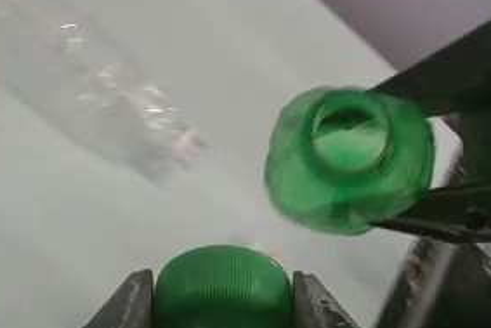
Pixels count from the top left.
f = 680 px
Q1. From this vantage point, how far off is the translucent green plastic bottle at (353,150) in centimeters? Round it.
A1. 22 cm

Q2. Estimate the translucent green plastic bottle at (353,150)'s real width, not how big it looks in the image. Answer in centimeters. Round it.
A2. 6 cm

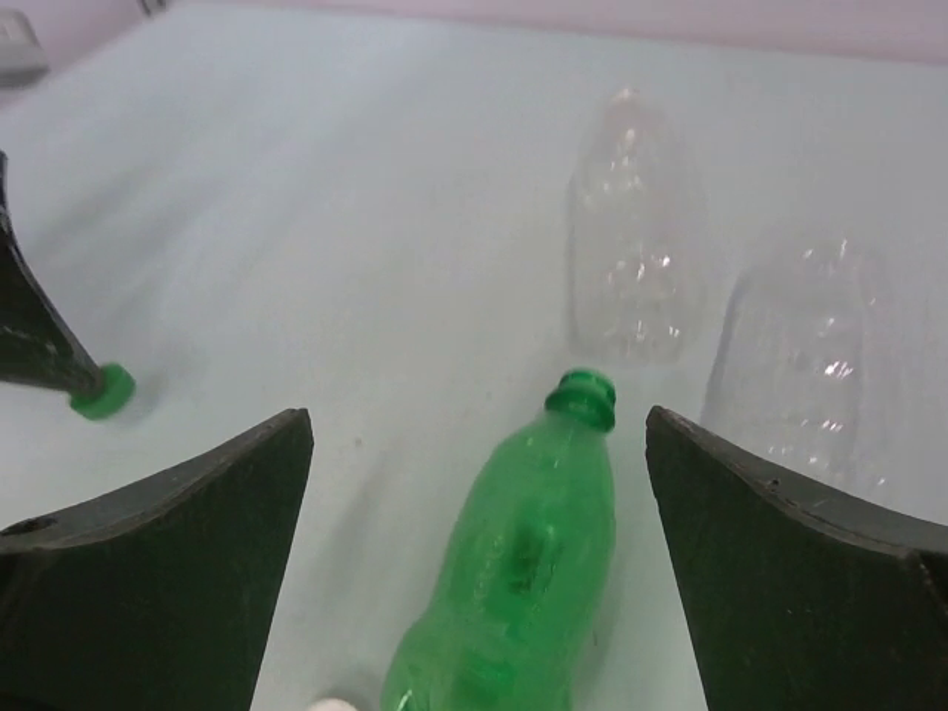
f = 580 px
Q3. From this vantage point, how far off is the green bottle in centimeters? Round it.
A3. 22 cm

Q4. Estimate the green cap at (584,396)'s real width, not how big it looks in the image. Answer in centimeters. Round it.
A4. 3 cm

